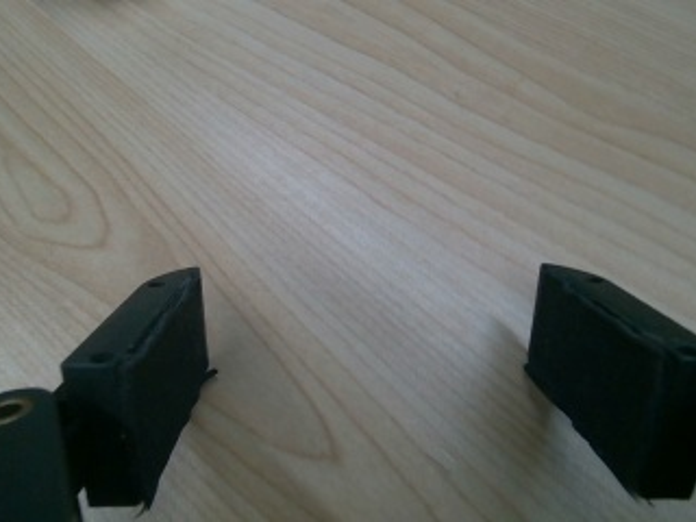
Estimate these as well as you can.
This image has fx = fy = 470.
Estimate how far from the lens point (492, 338) is.
1: 6.4 cm 2: 10.7 cm 3: 2.3 cm 4: 3.9 cm
2
What is the depth value of point (544, 455)?
1: 9.5 cm 2: 5.6 cm
1
quick check: point (366, 170) or point (627, 499) closer to cam?
1: point (366, 170) 2: point (627, 499)
2
Let me know the depth of point (325, 255).
1: 11.6 cm 2: 20.4 cm 3: 6.6 cm
1
I want to know how far point (473, 207) is from the camera.
1: 12.5 cm 2: 33.0 cm 3: 7.7 cm 4: 20.3 cm
1
Guess how far point (355, 229) is from the lens.
1: 6.4 cm 2: 12.0 cm
2
